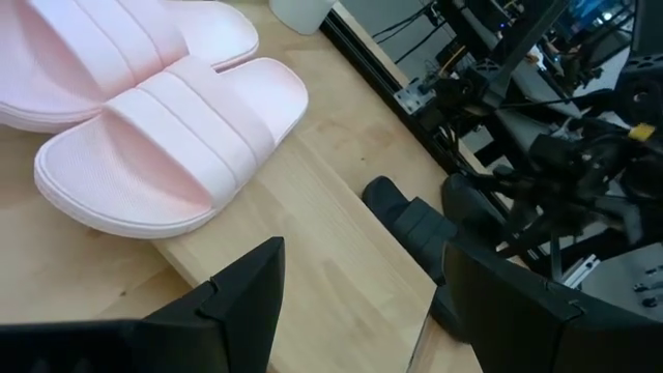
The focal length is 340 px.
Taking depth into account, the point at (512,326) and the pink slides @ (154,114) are twenty-two centimetres apart.
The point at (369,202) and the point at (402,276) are ten centimetres apart.
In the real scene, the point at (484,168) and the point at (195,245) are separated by sixty-nine centimetres, point to point.
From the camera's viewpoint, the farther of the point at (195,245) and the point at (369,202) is the point at (369,202).
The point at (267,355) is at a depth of nine centimetres.
